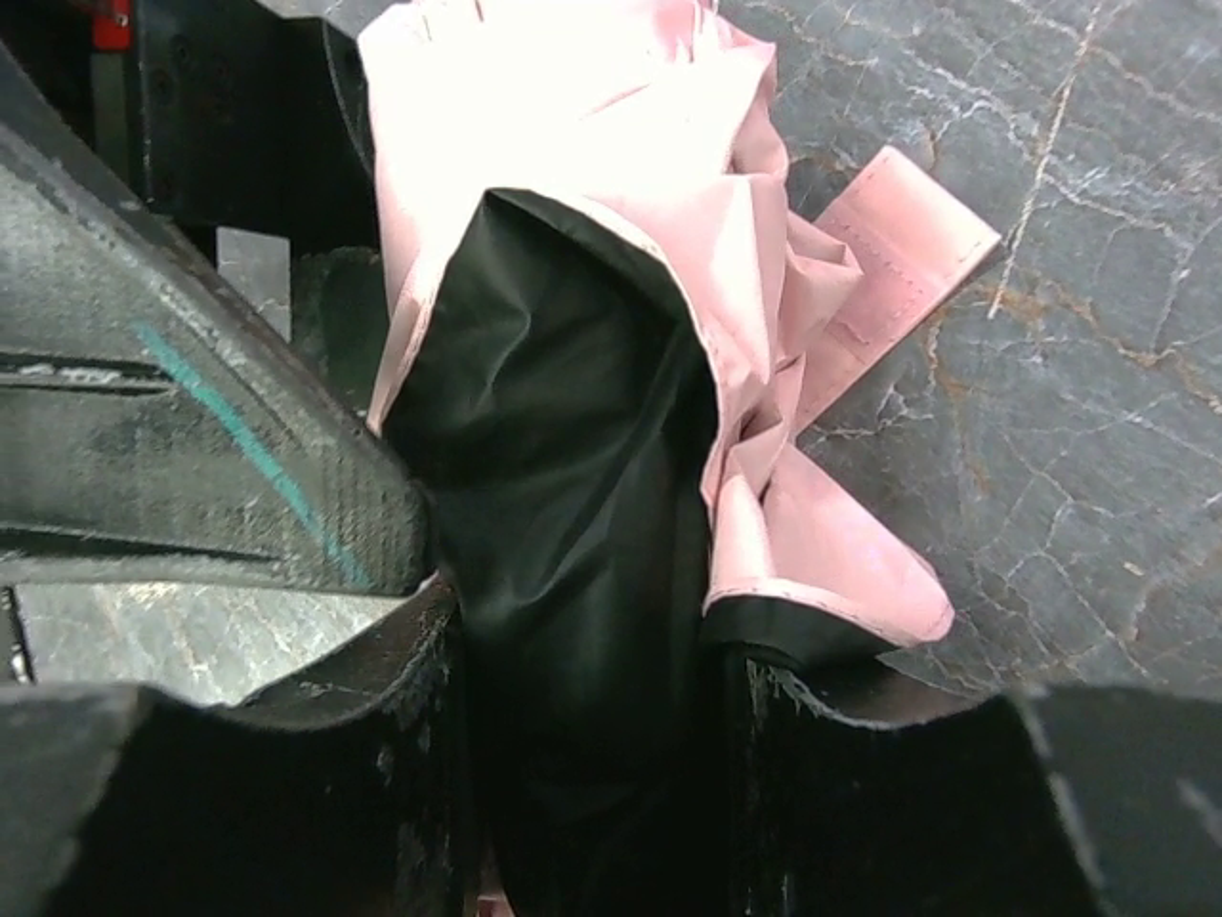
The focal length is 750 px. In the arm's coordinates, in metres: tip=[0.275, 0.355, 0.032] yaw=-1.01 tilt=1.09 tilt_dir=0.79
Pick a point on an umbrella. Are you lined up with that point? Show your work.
Umbrella: pixel (617, 342)
Spot straight below the gripper: (597, 549)
Offset right in the image ≈ 0.025 m
Offset up in the image ≈ 0.025 m
Image right, in the arm's axes = (cos(yaw), sin(yaw)) = (cos(-1.01), sin(-1.01)) = (0.532, -0.847)
Image up, in the arm's axes = (-sin(yaw), cos(yaw)) = (0.847, 0.532)
Move = offset right × image right + offset up × image up = 0.025 × (0.532, -0.847) + 0.025 × (0.847, 0.532) = (0.034, -0.008) m
New position = tip + move = (0.275, 0.355) + (0.034, -0.008) = (0.309, 0.347) m
Length of the move = √(0.034² + (-0.008)²) = 0.035 m
Lined up (within 0.02 m)? 0.035 ≥ 0.02, so no
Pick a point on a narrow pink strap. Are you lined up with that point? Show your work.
Narrow pink strap: pixel (919, 243)
Spot straight below the gripper: (597, 549)
Offset right in the image ≈ 0.064 m
Offset up in the image ≈ 0.060 m
Image right, in the arm's axes = (cos(yaw), sin(yaw)) = (cos(-1.01), sin(-1.01)) = (0.532, -0.847)
Image up, in the arm's axes = (-sin(yaw), cos(yaw)) = (0.847, 0.532)
Move = offset right × image right + offset up × image up = 0.064 × (0.532, -0.847) + 0.060 × (0.847, 0.532) = (0.085, -0.022) m
New position = tip + move = (0.275, 0.355) + (0.085, -0.022) = (0.360, 0.333) m
Length of the move = √(0.085² + (-0.022)²) = 0.088 m
Lined up (within 0.02 m)? 0.088 ≥ 0.02, so no
